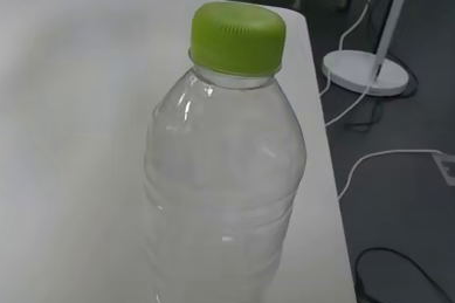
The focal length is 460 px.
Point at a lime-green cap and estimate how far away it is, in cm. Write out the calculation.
Pixel: (239, 39)
Edge pixels: (192, 31), (284, 47)
Size in pixels = √((284 − 192)² + (47 − 31)²) = 93 px
Physical size ≈ 3.0 cm
Depth = focal length × physical size ÷ size in pixels = 460 × 3.0 ÷ 93 = 14.8 cm
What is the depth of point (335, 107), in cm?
211.1
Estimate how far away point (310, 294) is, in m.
0.328
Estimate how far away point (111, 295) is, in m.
0.308
